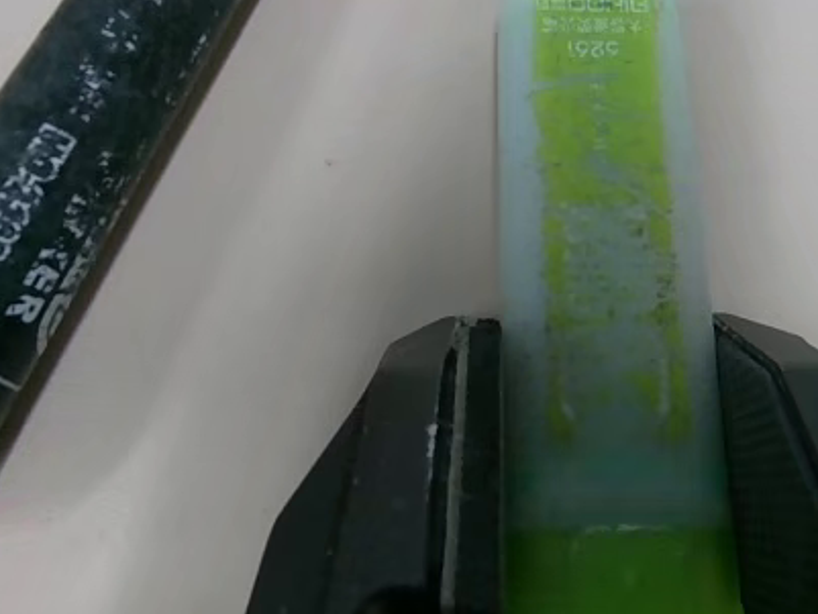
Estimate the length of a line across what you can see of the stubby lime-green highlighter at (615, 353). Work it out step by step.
True size ≈ 2.3 cm
Endpoints: (502, 358), (712, 350)
Size in the image = √((712 - 502)² + (358 - 350)²) = 210 px
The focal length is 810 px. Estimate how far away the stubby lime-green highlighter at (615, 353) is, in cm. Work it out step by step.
Depth = focal length × true size / size in the image = 810 × 2.3 / 210 = 8.9 cm
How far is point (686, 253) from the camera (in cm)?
9.0
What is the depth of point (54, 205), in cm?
8.8
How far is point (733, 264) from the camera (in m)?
0.11
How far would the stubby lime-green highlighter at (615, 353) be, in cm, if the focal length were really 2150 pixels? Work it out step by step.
Depth = focal length × true size / size in the image = 2150 × 2.3 / 210 = 23.5 cm
